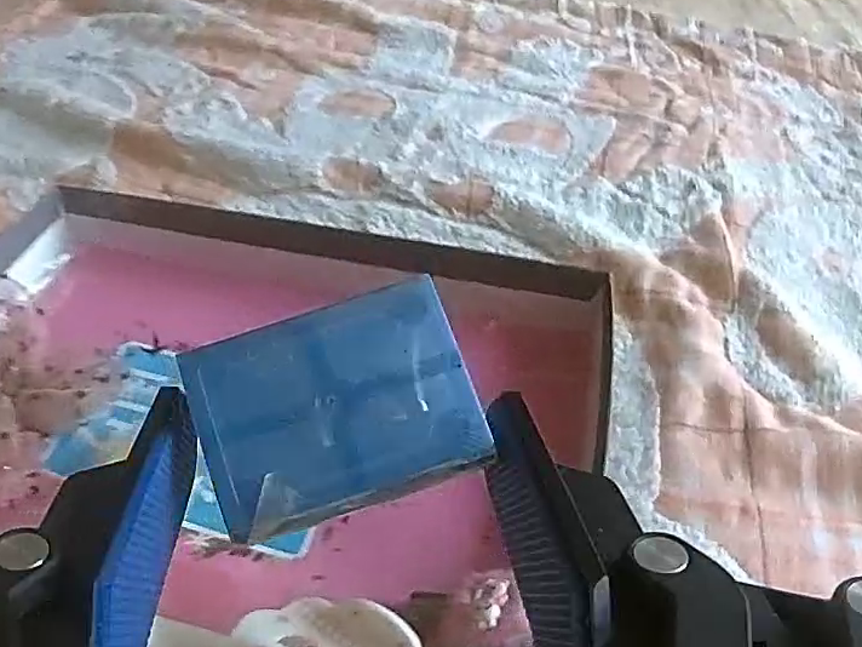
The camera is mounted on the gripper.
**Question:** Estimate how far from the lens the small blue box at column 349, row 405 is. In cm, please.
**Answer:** 10 centimetres

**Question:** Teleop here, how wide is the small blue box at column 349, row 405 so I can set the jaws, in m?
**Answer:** 0.04 metres

